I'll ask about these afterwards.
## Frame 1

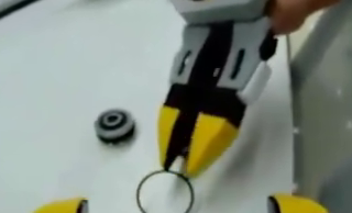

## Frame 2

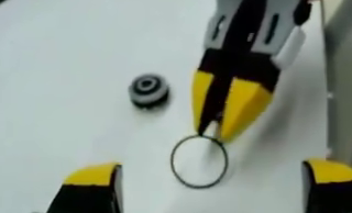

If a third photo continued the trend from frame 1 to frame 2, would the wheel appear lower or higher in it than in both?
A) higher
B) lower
A)
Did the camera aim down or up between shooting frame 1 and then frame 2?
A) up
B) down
B)
